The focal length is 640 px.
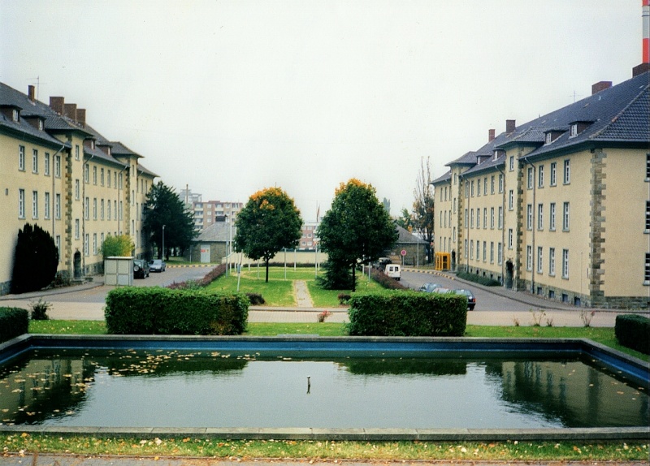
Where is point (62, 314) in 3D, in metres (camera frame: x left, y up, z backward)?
(11.16, -3.47, -27.28)

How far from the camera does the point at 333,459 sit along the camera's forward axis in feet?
31.5

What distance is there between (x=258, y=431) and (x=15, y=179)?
106ft

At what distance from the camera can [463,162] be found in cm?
6359

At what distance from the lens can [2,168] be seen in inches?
1406

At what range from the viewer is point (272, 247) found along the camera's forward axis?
52062 mm

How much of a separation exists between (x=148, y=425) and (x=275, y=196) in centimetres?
4173

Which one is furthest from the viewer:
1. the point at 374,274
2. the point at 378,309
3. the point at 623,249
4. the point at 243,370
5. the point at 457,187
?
the point at 457,187

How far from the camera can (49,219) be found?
43719mm

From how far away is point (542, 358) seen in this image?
19.5m

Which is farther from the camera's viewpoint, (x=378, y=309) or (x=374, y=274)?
(x=374, y=274)

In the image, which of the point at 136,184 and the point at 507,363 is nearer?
the point at 507,363

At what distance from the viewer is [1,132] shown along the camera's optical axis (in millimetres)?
35688

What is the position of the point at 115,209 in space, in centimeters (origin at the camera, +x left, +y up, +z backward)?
(2031, 233, -6234)

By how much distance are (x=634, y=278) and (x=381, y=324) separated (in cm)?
1952

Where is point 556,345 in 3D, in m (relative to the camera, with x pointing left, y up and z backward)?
(-7.36, -3.58, -20.45)

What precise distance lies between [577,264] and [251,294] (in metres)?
18.1

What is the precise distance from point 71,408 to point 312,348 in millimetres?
8043

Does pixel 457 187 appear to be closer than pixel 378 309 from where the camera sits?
No

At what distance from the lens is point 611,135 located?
3325 centimetres

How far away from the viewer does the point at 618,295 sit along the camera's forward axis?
33.9 m

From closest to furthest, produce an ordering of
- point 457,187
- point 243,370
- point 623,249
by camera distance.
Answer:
point 243,370 < point 623,249 < point 457,187

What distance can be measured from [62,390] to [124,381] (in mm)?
1466
